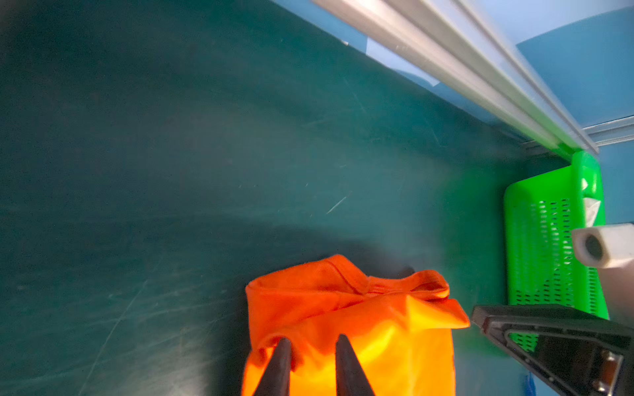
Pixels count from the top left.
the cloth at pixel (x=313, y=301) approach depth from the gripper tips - 4.6 cm
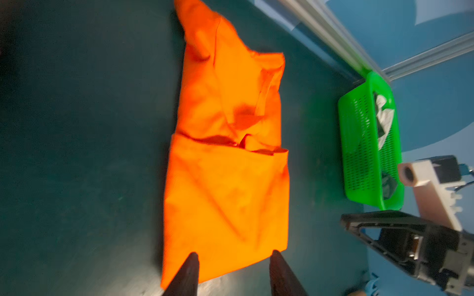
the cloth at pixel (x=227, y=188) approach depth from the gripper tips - 12.8 cm
